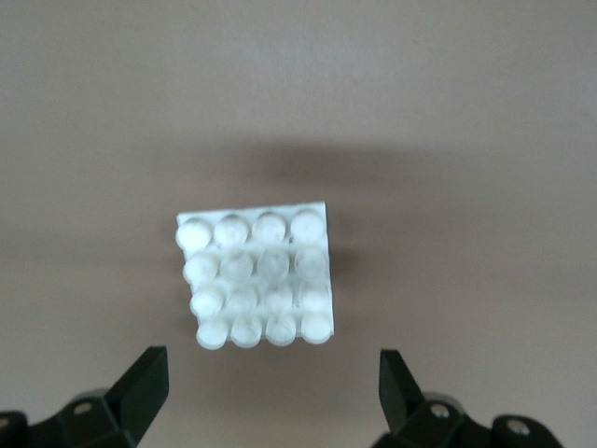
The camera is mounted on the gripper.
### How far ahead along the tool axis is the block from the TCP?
16.1 centimeters

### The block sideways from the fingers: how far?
2.8 centimeters left

